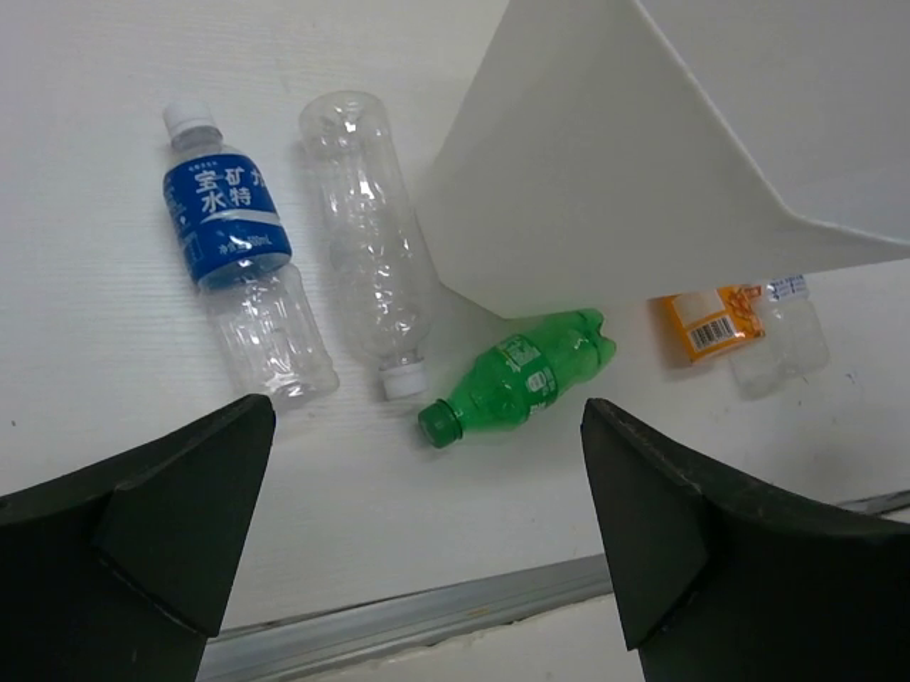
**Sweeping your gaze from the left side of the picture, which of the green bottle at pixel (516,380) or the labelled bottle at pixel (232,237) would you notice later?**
the green bottle

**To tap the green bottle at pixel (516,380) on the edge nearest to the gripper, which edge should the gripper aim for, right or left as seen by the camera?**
left

